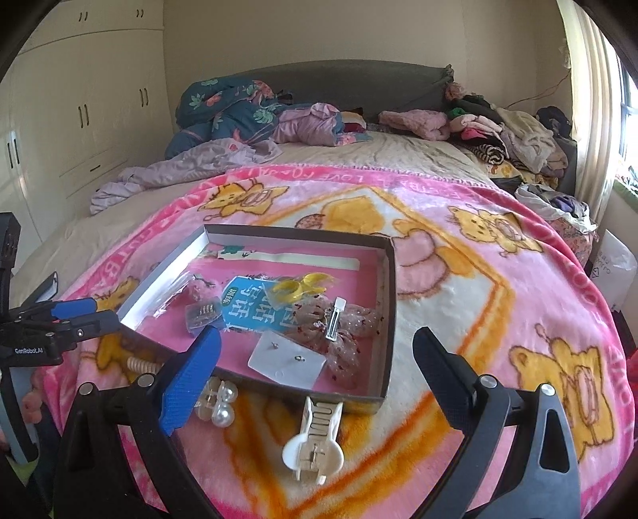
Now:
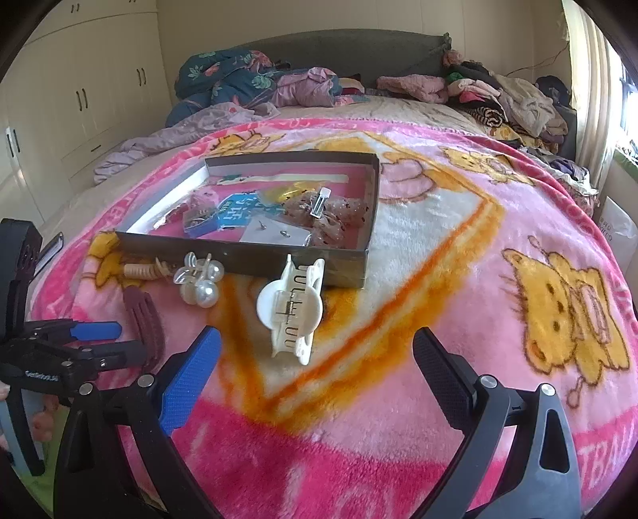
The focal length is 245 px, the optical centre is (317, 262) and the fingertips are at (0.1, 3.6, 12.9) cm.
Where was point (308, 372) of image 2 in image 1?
[325, 488]
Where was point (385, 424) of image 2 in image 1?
out of view
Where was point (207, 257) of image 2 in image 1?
[221, 385]
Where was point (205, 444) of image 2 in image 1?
out of view
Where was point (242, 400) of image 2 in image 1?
[267, 510]
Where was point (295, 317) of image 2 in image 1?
[317, 463]
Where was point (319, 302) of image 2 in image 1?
[341, 454]
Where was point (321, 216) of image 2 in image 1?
[337, 338]
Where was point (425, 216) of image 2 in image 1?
[438, 318]
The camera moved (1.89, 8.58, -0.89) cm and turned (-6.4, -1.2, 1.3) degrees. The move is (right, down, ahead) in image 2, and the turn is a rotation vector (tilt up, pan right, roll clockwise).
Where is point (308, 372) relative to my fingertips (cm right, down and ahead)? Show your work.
In image 1: (325, 488)
Lens distortion: too large to triangulate
Estimated depth: about 15.5 cm
Right of the camera: about -0.6 cm
Down from the camera: about 7.5 cm
Offset = (right, down, depth) - fingertips = (-0.6, 7.5, 15.5) - (0.1, 3.6, 12.9) = (-0.7, 3.9, 2.6) cm
Would the fingertips close on that exact spot? no
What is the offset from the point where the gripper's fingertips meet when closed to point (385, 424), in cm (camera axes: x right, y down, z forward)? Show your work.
In image 1: out of view, so can't triangulate
Estimated depth: about 12.1 cm
Right of the camera: about 4.2 cm
Down from the camera: about 9.9 cm
Offset = (right, down, depth) - fingertips = (4.2, 9.9, 12.1) - (0.1, 3.6, 12.9) = (4.1, 6.3, -0.8) cm
Would the fingertips close on that exact spot? no
